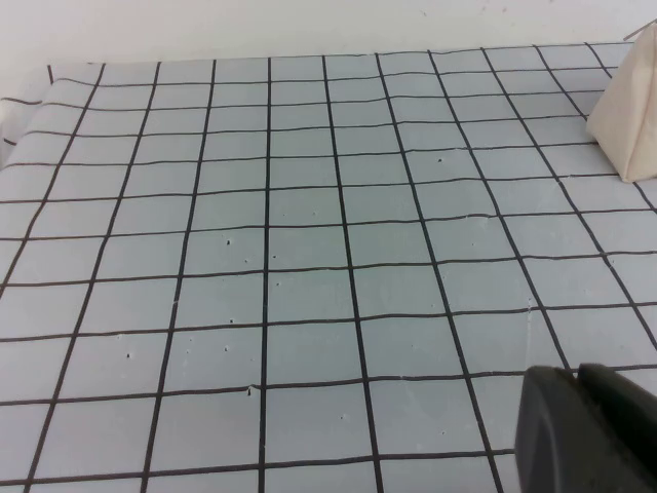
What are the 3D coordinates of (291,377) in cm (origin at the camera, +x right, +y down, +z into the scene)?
(-1.7, 6.2, 31.1)

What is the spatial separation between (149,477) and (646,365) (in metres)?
0.248

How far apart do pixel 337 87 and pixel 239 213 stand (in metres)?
0.189

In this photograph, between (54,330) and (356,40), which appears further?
(356,40)

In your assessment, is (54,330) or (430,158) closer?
(54,330)

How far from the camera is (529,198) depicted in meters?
0.420

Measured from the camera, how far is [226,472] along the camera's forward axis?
0.900 ft

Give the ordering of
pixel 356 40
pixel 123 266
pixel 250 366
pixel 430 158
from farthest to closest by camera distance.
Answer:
1. pixel 356 40
2. pixel 430 158
3. pixel 123 266
4. pixel 250 366

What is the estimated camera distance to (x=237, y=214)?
0.412 m

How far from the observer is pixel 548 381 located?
103mm

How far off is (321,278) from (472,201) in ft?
0.412

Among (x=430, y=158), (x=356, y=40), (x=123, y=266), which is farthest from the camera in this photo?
(x=356, y=40)

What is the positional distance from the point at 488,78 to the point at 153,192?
0.309 metres

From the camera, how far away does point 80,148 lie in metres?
0.473

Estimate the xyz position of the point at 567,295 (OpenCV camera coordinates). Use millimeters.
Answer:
(137, 23, 353)

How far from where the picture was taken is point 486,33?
1.913 feet

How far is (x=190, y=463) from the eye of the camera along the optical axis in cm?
27.8

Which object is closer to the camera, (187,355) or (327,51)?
(187,355)

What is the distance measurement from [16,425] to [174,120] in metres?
0.284

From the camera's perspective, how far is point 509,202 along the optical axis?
1.369 ft

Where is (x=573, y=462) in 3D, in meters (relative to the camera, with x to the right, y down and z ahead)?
(0.031, 0.026, 0.079)

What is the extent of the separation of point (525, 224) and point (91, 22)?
16.23 inches

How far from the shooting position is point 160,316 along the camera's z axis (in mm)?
343
